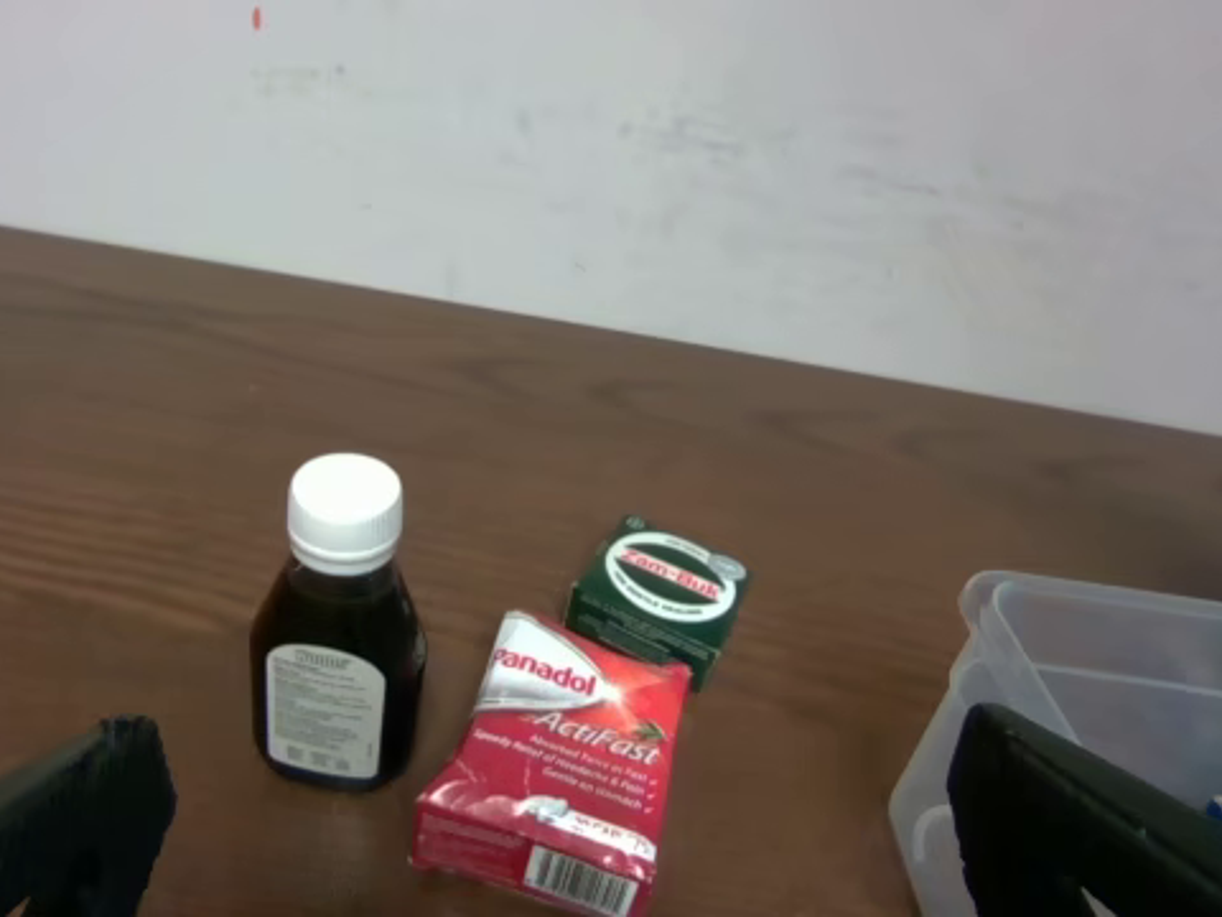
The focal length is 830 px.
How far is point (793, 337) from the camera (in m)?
0.611
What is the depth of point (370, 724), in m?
0.249
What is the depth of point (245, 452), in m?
0.414
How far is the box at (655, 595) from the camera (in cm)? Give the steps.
True size ≈ 6.2 cm
Endpoints: (589, 564), (729, 631)
Size in the image = √((729 - 589)² + (631 - 564)²) = 155 px
Distance from the camera = focal length · true size / size in the image = 830 · 6.2 / 155 = 33.2 cm
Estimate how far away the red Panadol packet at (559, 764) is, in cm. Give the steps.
True size ≈ 6.2 cm
Endpoints: (467, 739), (666, 794)
Size in the image = √((666 - 467)² + (794 - 739)²) = 206 px
Distance from the camera = focal length · true size / size in the image = 830 · 6.2 / 206 = 25.0 cm
